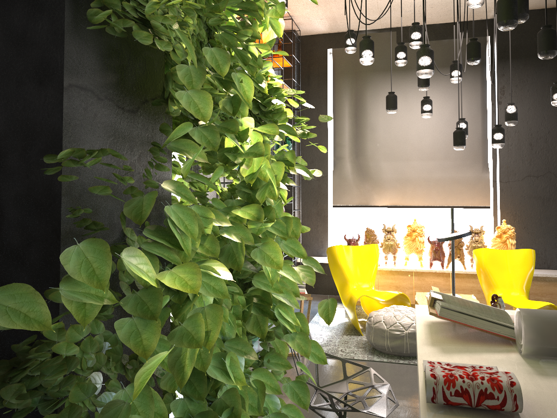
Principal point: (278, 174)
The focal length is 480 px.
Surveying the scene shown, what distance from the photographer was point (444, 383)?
4.96 feet

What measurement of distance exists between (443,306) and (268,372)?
4.54 feet

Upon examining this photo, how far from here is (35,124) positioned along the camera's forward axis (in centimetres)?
103

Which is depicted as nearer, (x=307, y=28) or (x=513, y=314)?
(x=513, y=314)

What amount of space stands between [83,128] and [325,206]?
20.6 feet

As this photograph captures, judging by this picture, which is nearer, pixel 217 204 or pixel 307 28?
pixel 217 204

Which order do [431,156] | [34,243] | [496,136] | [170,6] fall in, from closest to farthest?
[170,6], [34,243], [496,136], [431,156]

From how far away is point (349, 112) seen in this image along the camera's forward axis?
7.19 meters

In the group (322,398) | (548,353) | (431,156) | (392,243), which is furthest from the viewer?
(431,156)

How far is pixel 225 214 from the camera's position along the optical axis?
3.35 ft

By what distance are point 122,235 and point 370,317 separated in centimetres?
388

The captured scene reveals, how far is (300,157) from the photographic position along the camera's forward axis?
1539mm

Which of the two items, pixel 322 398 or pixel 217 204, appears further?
pixel 322 398

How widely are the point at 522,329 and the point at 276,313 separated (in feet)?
4.54

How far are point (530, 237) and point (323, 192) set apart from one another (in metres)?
2.83

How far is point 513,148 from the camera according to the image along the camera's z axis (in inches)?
251

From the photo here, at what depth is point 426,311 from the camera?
2795 millimetres

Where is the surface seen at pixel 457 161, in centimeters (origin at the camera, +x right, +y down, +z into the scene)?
(251, -17, 675)

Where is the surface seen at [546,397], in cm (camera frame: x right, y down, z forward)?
(90, 75, 161)

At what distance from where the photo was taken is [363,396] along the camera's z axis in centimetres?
250

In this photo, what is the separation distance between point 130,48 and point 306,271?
0.73 metres

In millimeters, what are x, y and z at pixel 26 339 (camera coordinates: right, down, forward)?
(-509, 333, 971)

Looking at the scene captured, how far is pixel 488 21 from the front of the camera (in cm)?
672
